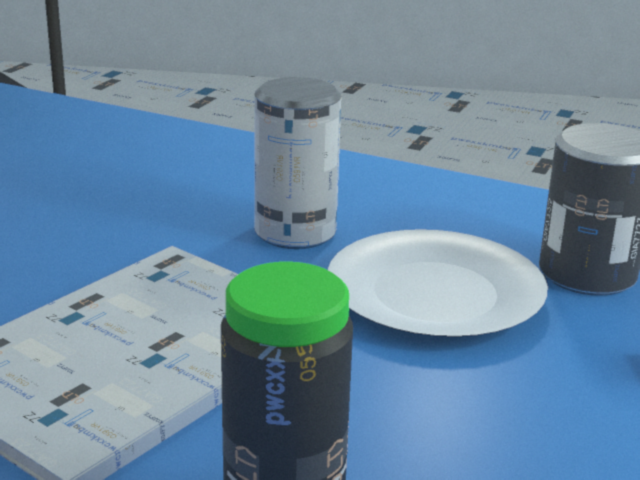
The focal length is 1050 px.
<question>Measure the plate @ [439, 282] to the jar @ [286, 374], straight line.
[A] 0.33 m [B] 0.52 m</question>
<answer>[A]</answer>
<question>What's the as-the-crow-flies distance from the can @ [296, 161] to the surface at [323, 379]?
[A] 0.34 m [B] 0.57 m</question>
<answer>[A]</answer>
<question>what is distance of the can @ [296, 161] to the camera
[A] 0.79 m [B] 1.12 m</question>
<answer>[A]</answer>
